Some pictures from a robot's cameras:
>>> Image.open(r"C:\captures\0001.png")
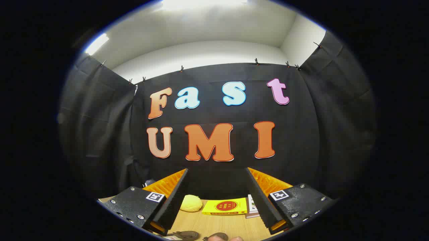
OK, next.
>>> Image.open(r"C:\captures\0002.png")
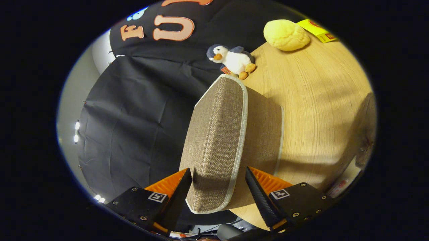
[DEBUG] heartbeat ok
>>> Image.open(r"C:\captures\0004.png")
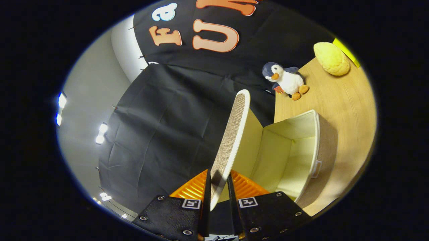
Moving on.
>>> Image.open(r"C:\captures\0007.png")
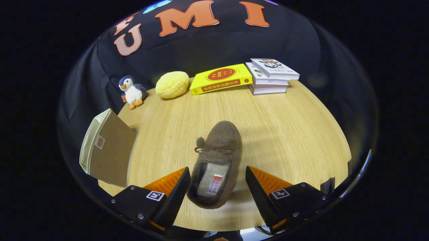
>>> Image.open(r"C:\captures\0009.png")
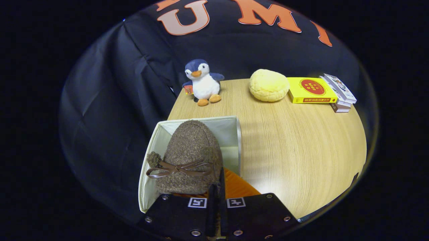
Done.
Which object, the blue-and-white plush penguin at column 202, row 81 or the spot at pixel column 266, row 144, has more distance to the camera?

The blue-and-white plush penguin at column 202, row 81

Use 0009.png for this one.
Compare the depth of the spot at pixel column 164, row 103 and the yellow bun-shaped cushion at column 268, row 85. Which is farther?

The spot at pixel column 164, row 103

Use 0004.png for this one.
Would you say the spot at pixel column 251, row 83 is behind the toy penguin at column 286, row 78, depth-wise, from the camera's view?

Yes

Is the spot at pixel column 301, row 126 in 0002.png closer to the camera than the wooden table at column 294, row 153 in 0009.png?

Yes

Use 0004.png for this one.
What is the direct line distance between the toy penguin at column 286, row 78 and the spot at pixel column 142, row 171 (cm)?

114.4 centimeters

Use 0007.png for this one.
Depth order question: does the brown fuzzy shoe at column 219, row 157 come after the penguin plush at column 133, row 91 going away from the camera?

No

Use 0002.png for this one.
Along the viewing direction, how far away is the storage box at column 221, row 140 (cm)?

14.1 centimeters

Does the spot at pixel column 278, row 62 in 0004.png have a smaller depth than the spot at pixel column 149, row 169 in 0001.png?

Yes

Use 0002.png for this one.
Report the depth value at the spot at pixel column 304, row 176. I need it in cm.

14.7 centimeters

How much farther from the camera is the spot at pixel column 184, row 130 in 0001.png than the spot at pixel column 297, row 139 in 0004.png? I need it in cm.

51.4 centimeters

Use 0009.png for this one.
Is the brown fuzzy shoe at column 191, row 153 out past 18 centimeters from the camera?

No

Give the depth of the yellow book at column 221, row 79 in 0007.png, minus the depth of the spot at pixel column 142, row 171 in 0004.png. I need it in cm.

-24.0 centimeters

